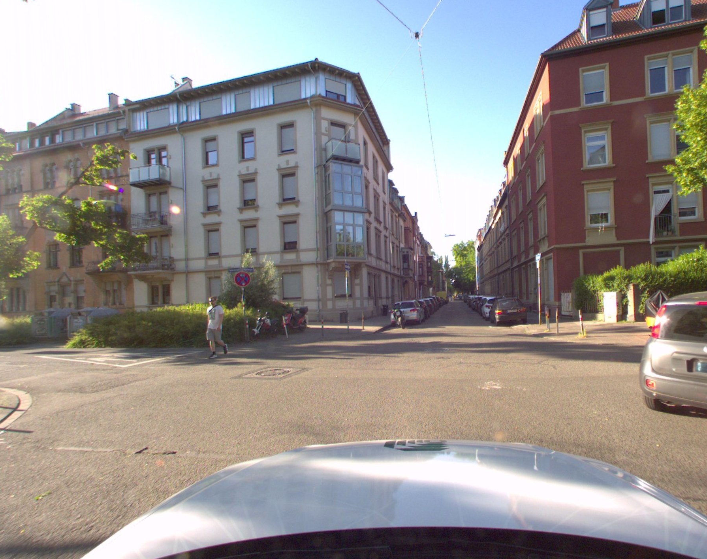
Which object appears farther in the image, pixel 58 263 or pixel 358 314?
pixel 58 263

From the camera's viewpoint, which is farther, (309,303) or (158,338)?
(309,303)

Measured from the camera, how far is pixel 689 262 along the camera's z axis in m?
14.5

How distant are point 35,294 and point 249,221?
22350 millimetres

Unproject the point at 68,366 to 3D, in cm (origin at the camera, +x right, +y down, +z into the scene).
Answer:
(-801, 250, 1228)

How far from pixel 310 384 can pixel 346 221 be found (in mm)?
19059

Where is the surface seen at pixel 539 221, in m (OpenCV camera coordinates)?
(12.29, -3.76, 23.75)

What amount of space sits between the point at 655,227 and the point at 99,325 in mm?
26910

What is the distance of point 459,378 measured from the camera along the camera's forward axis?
678 cm

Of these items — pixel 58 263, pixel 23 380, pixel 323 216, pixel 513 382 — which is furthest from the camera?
pixel 58 263

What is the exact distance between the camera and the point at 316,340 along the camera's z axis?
53.5 feet

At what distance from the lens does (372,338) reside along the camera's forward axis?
53.5ft

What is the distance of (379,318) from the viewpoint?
30221 millimetres

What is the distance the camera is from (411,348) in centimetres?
1136

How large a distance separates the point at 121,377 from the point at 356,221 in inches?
753

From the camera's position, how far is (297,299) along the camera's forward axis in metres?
26.9

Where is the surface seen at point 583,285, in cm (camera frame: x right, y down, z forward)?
(1140, 28, 1741)

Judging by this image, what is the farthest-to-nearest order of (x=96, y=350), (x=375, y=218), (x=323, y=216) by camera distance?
1. (x=375, y=218)
2. (x=323, y=216)
3. (x=96, y=350)

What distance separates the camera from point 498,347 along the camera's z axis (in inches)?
419

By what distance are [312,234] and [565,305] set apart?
16279 millimetres

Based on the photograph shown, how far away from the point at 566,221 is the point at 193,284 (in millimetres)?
25769

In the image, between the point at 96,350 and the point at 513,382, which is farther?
the point at 96,350

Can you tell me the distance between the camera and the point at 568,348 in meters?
10.00
